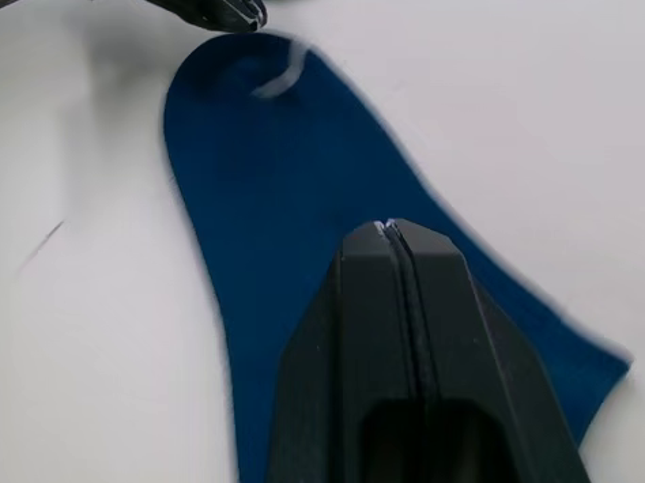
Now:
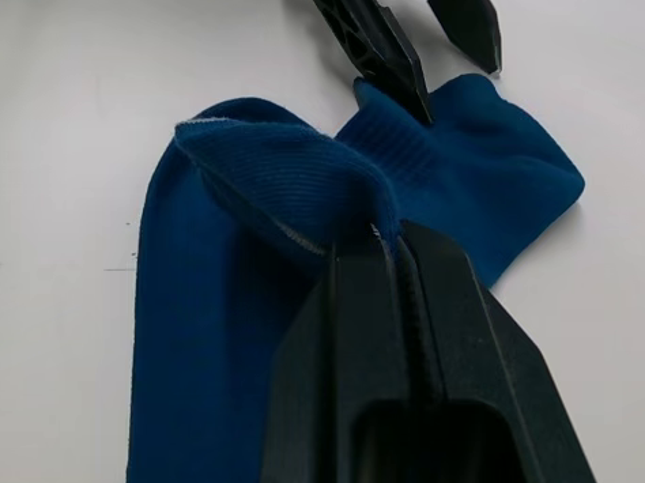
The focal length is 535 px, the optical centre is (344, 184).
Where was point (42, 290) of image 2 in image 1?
[105, 225]
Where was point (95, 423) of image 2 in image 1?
[183, 294]
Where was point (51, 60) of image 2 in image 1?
[47, 74]
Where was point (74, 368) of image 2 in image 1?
[150, 265]
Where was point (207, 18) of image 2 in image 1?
hidden
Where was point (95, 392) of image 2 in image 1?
[174, 275]
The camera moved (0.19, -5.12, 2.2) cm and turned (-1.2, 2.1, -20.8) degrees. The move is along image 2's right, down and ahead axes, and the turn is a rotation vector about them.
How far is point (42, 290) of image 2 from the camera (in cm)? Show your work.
In image 1: (105, 225)
Lens distortion: small
Without the rotation = (105, 225) rotated by (1.2, -2.1, 20.8) degrees = (84, 122)
Parallax in y = 122 - 290 = -168 px
Pixels from centre = 122 - 184 = -62 px
Depth = (focal length * move down - pixels from centre * move ahead) / parallax = (535 * (-5.12) - (-62) * 2.2) / (-168) = (-2739.2 - (-136.4)) / (-168) = -2602.8 / (-168) = 15.5 cm
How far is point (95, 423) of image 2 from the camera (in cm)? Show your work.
In image 1: (183, 294)
Lens distortion: small
Without the rotation = (183, 294) rotated by (1.2, -2.1, 20.8) degrees = (135, 216)
Parallax in y = 216 - 423 = -207 px
Pixels from centre = 216 - 184 = 32 px
Depth = (focal length * move down - pixels from centre * move ahead) / parallax = (535 * (-5.12) - 32 * 2.2) / (-207) = (-2739.2 - 70.4) / (-207) = -2809.6 / (-207) = 13.6 cm
